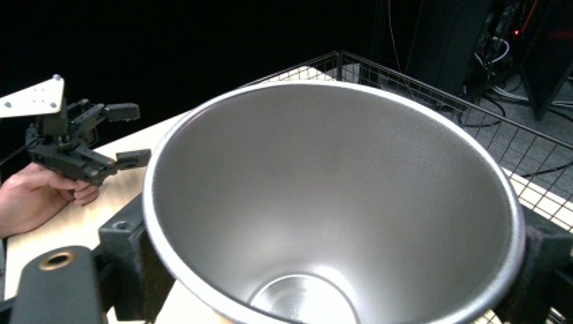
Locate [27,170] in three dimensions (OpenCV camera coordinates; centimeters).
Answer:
(-32.0, 1.1, 36.1)

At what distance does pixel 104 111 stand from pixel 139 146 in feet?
0.38

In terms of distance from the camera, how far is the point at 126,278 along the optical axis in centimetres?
6.5

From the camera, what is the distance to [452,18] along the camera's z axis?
1397 mm

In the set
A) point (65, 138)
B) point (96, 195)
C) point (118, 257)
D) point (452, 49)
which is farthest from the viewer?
point (452, 49)

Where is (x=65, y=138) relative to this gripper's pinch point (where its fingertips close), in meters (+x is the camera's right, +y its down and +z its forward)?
(-0.269, -0.034, 0.231)

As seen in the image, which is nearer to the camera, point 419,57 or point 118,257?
point 118,257

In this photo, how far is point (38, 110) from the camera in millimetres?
306

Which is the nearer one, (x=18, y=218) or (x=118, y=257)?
(x=118, y=257)

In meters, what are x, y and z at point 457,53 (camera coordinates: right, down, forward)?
(0.852, -0.540, 1.449)

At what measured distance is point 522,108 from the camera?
1596mm

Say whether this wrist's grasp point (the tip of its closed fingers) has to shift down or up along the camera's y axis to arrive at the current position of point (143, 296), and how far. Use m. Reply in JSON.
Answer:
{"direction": "down", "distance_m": 0.024}

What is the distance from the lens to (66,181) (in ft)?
1.24

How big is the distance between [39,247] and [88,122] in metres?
0.17

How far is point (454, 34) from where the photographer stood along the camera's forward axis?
1418 millimetres

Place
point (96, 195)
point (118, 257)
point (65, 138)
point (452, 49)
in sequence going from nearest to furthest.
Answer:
point (118, 257), point (65, 138), point (96, 195), point (452, 49)

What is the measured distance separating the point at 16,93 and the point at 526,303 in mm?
424

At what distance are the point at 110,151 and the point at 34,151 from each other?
0.18m

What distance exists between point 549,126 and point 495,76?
0.38 m

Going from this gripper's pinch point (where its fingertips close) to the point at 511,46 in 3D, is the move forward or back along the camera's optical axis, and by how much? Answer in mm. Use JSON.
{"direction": "forward", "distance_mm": 1532}

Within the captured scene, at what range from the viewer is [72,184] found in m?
0.38

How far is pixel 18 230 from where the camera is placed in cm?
38.0

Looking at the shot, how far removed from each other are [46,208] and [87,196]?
5.0cm

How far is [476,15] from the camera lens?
1319 millimetres

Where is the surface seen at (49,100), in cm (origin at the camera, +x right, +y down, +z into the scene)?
(-25.5, -6.6, 31.4)

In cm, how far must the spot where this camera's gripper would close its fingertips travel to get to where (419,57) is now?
175.6

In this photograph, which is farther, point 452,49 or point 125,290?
point 452,49
